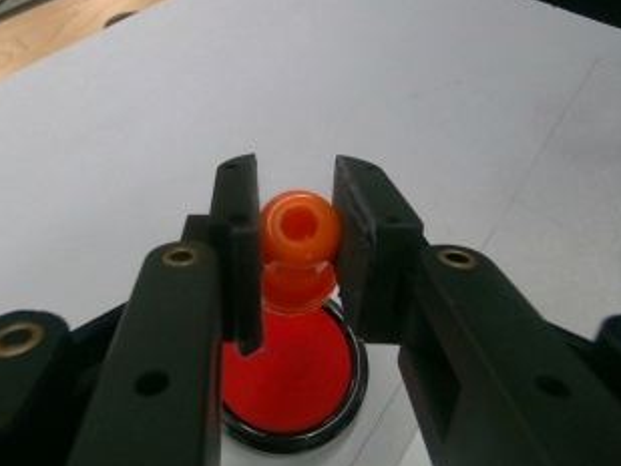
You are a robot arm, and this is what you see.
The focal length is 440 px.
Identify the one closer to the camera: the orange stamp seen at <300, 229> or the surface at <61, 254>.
The orange stamp seen at <300, 229>
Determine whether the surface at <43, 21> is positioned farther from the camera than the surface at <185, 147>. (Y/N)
Y
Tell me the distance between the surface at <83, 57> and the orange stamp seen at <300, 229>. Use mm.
261 millimetres
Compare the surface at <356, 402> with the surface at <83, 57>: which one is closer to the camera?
The surface at <356, 402>
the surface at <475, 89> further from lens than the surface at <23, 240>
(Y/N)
Y
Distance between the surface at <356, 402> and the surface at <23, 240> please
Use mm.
169 millimetres
